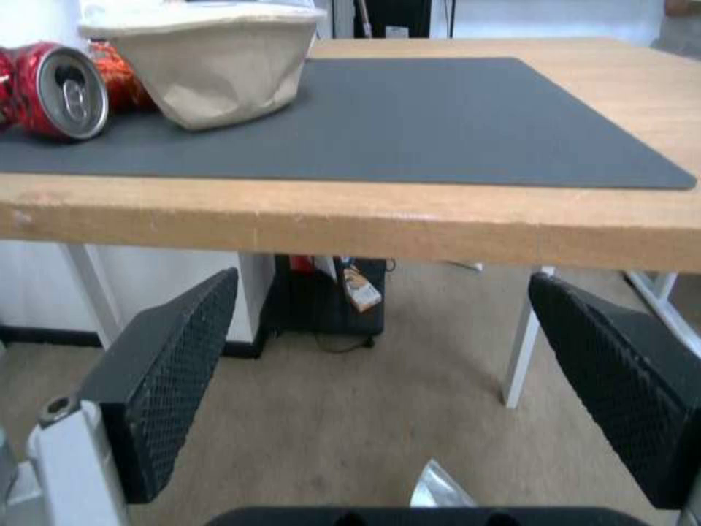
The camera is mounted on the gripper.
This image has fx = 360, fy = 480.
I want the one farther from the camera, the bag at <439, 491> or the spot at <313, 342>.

The spot at <313, 342>, I'd say.

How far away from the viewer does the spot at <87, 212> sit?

I'd estimate 8 in.

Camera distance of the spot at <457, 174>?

9 in.

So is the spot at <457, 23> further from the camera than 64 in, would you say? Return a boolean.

true

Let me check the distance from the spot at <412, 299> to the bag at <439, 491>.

32 in or so.

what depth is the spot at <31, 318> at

Approximately 46 in.

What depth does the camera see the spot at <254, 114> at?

Approximately 12 in.

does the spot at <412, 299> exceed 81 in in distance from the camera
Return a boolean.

false

